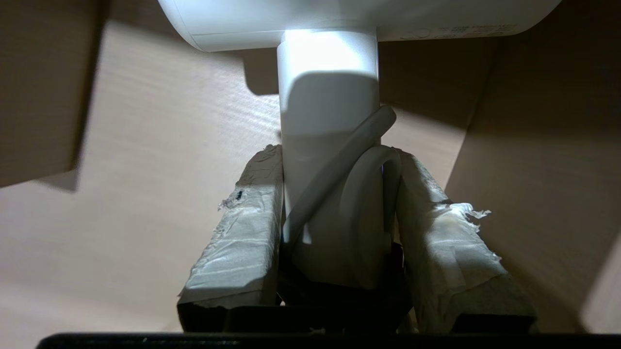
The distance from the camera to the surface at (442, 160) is 0.212 meters.
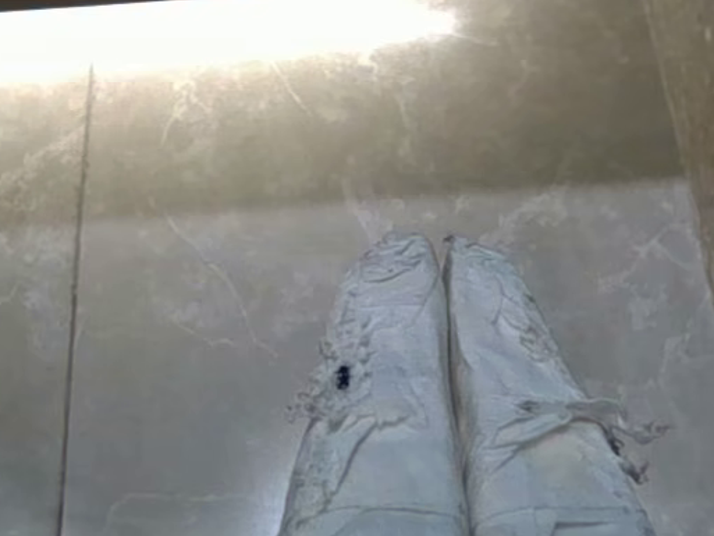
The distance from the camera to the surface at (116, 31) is 0.936 meters.
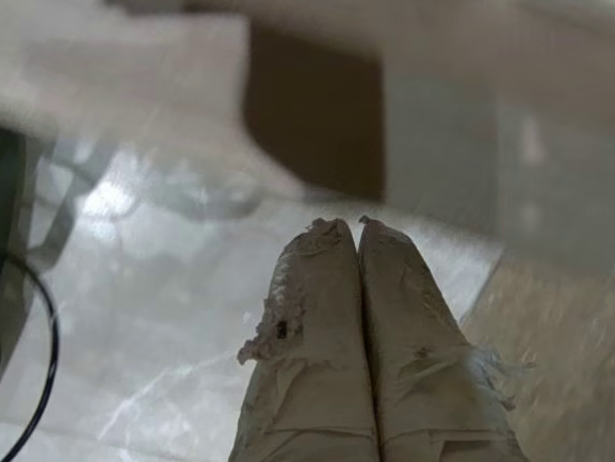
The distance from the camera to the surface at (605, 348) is 0.470 meters.
